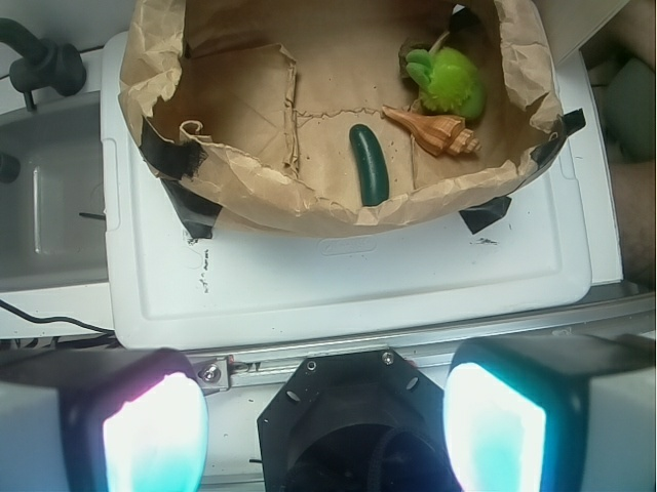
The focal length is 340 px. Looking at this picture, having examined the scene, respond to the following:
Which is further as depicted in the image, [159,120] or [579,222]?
[579,222]

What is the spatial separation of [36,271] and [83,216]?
0.070m

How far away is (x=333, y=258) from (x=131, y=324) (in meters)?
0.180

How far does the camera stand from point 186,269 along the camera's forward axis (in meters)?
0.286

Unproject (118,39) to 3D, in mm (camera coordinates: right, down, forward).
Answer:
(-187, -204, 307)

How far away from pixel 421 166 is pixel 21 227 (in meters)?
0.374

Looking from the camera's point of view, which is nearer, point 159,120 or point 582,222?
point 159,120

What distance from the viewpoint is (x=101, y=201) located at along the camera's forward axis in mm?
300

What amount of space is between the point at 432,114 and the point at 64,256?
35.1 centimetres

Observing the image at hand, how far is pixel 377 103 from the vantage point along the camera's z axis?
0.959 feet

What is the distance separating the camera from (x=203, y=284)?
28.4 centimetres

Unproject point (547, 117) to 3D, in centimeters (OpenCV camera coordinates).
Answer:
(12.8, -7.3, 17.5)

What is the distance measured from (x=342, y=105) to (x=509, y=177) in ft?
0.552

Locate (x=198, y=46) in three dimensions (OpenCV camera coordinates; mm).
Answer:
(-98, -176, 282)

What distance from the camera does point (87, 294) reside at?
0.971 ft

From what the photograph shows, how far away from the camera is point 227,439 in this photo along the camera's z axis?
276 mm

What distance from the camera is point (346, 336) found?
10.98 inches

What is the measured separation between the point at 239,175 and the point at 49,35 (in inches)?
12.08

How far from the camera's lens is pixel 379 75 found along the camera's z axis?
0.293 metres

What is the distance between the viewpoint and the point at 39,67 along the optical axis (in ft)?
0.914
